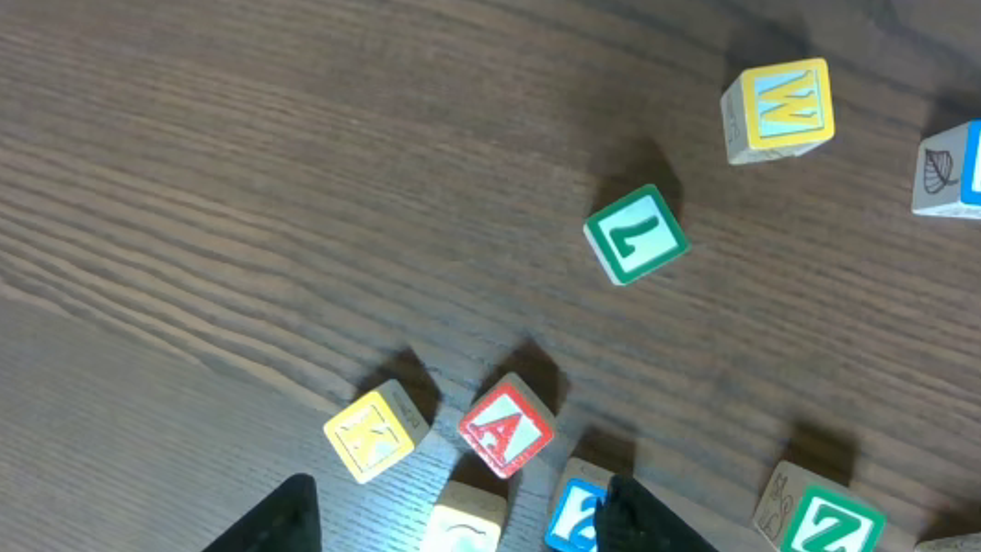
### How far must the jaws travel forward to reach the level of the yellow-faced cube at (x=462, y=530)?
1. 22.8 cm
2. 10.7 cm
2

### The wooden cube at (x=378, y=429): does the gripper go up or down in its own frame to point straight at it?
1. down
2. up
1

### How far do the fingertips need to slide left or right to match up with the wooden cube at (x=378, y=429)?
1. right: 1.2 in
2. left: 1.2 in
2

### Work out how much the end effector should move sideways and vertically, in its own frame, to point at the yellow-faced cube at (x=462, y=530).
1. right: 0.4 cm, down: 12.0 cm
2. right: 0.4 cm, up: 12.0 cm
1

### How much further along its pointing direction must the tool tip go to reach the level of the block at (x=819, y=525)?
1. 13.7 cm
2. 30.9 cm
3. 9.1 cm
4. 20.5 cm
3

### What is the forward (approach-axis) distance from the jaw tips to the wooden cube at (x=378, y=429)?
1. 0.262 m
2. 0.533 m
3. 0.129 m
3

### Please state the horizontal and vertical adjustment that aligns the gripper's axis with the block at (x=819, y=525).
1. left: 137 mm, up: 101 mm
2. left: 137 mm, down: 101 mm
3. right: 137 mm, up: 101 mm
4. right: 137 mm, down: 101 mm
4

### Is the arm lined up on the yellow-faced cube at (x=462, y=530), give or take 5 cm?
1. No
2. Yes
1

